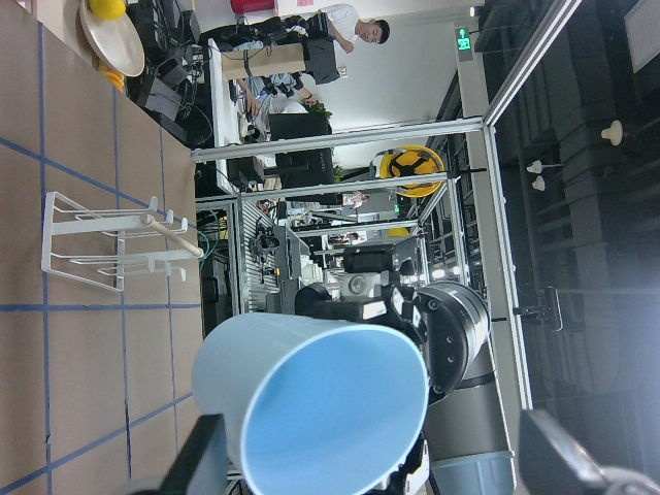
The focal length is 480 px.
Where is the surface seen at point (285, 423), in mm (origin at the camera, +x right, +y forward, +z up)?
(-25, 253, -92)

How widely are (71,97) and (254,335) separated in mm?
847

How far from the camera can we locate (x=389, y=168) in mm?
2152

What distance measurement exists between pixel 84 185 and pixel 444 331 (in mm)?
790

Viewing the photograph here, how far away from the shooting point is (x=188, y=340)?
132.1 cm

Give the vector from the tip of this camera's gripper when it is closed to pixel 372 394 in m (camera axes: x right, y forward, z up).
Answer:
(0.009, 0.104, -0.023)

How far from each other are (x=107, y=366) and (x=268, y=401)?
0.77 meters

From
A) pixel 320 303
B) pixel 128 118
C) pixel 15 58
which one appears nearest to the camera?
pixel 320 303

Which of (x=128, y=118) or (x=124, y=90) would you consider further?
(x=124, y=90)

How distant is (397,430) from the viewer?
0.25 m

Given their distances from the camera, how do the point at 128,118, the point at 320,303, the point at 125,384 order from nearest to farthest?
1. the point at 320,303
2. the point at 125,384
3. the point at 128,118

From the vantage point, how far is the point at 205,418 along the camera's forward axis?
0.460 feet

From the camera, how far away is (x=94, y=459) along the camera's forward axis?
0.83 m

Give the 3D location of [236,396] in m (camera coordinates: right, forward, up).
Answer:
(-0.038, 0.190, -0.059)

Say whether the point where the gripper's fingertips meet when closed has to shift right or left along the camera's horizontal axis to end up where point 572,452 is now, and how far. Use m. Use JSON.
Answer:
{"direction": "right", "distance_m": 0.047}

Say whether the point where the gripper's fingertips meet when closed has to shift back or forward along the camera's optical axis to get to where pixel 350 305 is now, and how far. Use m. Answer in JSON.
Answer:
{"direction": "forward", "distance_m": 0.091}

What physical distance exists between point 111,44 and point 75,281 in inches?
24.37

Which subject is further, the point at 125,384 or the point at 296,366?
the point at 125,384

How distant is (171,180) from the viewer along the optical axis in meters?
1.31

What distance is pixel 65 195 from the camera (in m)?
0.83

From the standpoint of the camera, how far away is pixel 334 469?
23.0cm

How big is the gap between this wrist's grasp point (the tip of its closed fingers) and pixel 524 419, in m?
0.05

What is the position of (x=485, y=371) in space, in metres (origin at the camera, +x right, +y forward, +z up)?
(0.132, 0.414, -0.106)

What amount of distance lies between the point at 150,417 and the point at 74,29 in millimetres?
862

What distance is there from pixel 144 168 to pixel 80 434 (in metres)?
0.62

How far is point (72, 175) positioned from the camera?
85.3 centimetres

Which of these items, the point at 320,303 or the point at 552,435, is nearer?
the point at 552,435
